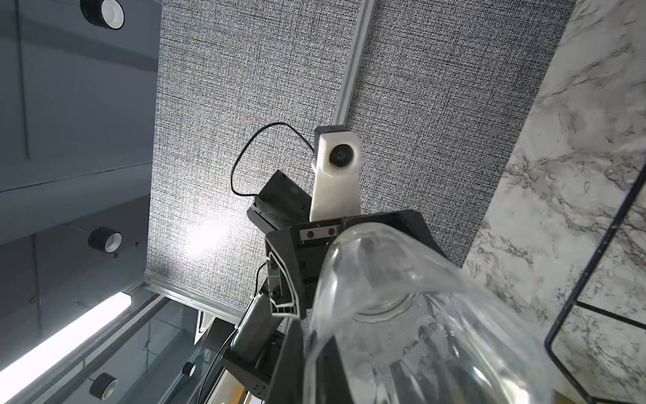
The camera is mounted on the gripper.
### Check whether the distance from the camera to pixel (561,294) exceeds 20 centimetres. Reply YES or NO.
YES

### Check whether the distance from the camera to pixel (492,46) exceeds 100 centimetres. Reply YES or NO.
NO

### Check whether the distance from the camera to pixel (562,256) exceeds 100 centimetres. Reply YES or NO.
NO

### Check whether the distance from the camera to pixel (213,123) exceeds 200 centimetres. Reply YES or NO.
NO

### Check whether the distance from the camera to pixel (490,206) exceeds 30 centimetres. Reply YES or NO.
YES

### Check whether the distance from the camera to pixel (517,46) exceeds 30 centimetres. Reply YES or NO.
YES

